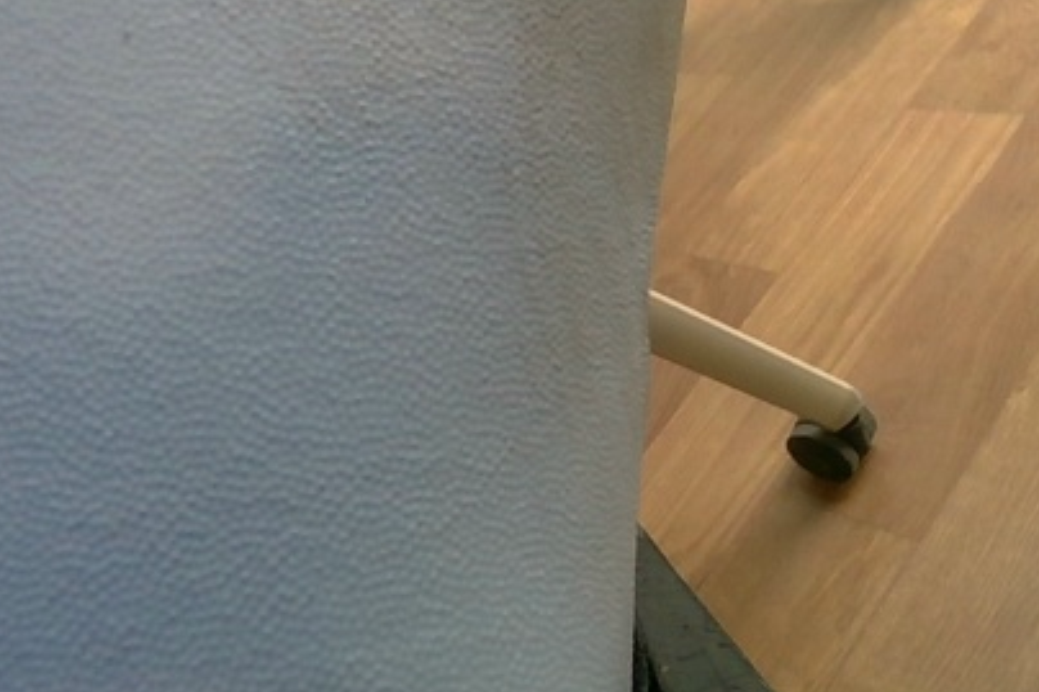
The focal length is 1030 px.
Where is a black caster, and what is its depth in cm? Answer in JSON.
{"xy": [831, 454], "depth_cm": 68.9}
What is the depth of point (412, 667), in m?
0.061
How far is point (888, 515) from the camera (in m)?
0.685
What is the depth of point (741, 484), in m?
0.763
